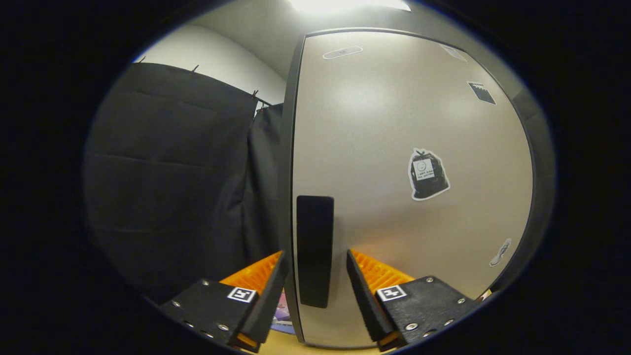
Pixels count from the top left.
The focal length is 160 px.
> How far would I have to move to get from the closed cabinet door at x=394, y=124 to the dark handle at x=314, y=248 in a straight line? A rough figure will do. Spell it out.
One hundred fifty-four millimetres.
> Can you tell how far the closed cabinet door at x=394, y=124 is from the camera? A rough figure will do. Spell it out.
One hundred thirty-six millimetres.
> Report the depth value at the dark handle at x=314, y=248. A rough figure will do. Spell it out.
One hundred twenty-one millimetres.
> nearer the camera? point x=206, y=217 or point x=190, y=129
Point x=190, y=129.
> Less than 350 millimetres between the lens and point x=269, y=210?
No.
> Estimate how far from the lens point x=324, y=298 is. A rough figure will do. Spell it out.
One hundred thirteen millimetres.
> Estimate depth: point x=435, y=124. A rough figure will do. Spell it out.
One hundred twenty-one millimetres.
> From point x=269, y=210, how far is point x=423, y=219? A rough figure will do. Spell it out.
Seven hundred seventeen millimetres.
